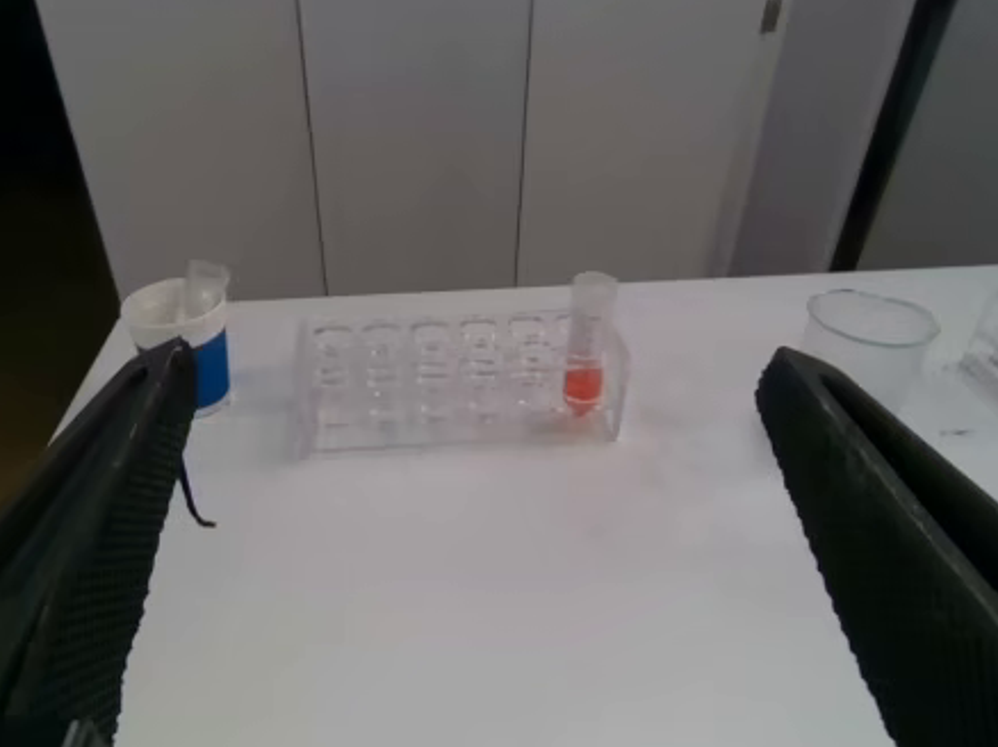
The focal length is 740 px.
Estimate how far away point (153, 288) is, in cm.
57.8
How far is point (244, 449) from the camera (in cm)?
55.5
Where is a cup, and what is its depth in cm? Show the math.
Position in the image: (176, 306)
Opposite edges: (166, 280), (227, 397)
Span in the image = √((227 - 166)² + (397 - 280)²) = 132 px
True span ≈ 10.4 cm
Depth = focal length × true span / span in the image = 740 × 10.4 / 132 = 58.3 cm
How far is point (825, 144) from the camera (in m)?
1.263
